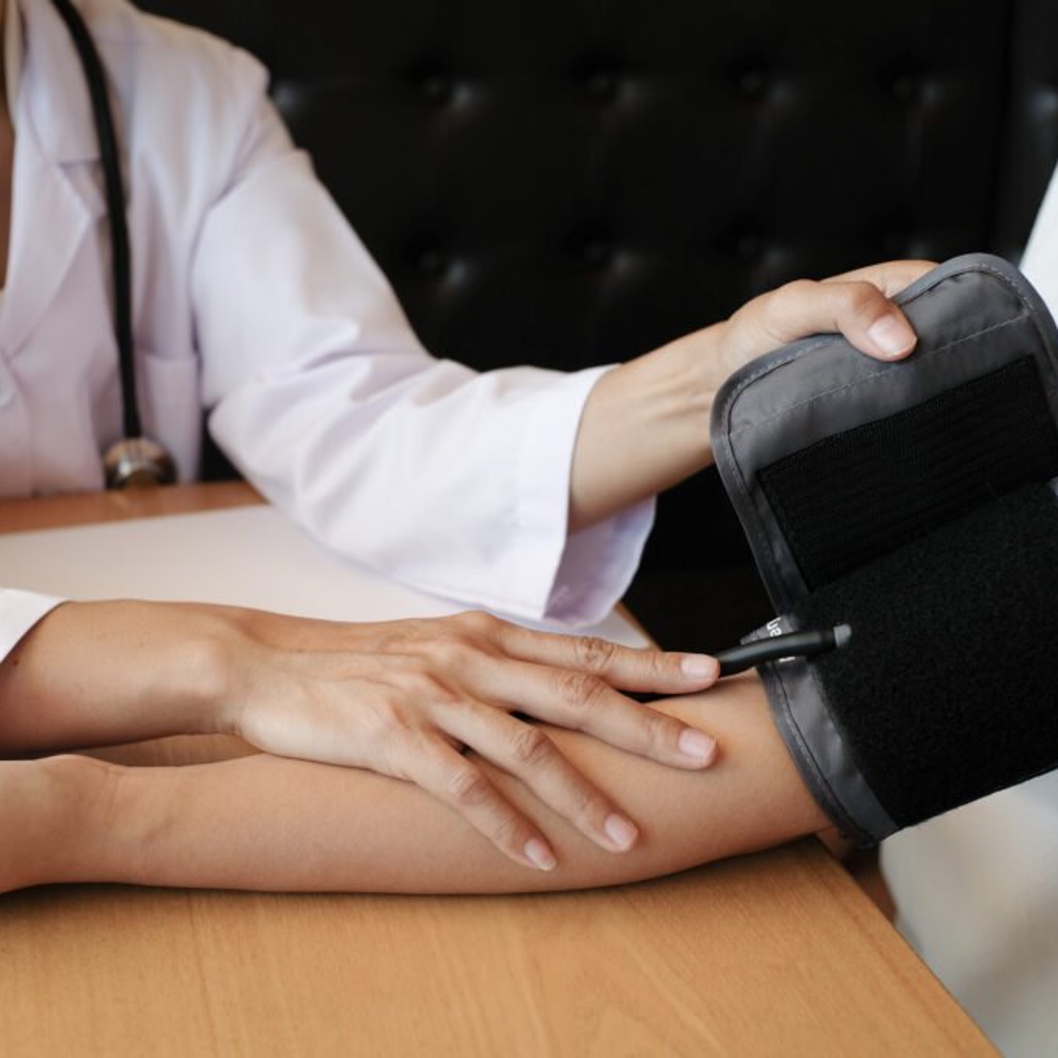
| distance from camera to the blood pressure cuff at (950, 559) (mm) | 678 |
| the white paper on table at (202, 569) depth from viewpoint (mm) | 904 |
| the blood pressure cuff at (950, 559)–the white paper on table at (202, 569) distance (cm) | 34.5 |
